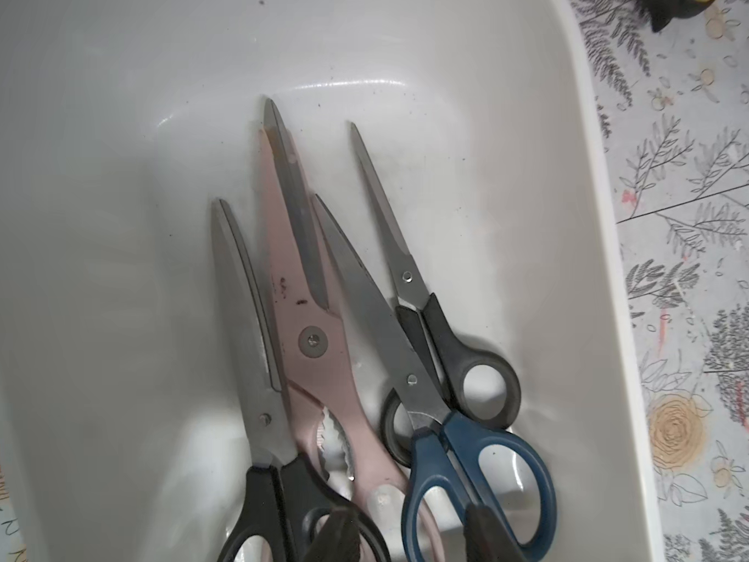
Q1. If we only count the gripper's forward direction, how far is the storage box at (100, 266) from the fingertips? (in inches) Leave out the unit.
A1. 2.0

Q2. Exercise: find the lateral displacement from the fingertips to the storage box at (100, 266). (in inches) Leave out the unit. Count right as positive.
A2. -3.9

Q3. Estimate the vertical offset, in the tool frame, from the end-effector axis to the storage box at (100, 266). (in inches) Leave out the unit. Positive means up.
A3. 1.8

